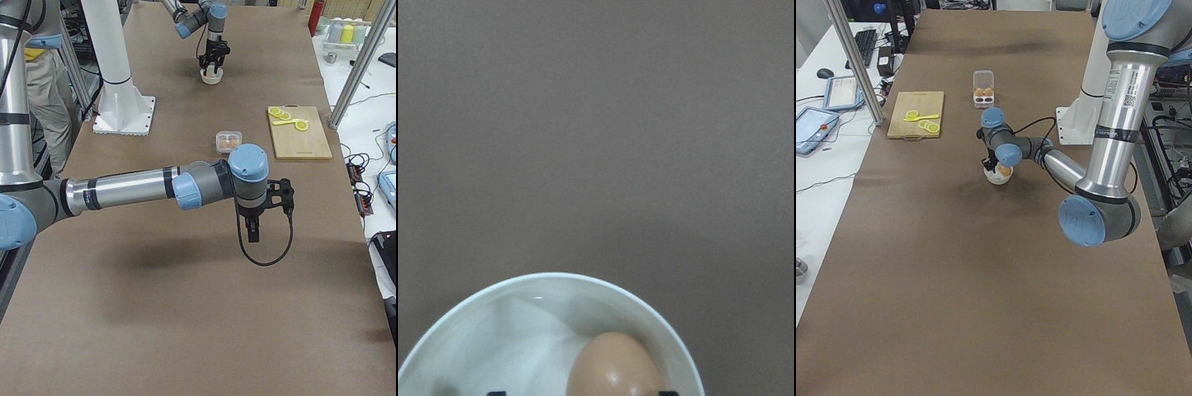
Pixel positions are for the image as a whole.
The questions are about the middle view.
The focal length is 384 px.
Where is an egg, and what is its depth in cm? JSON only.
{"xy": [612, 367], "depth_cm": 15.5}
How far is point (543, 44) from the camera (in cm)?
19.9
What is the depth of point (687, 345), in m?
0.197
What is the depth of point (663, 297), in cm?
19.7
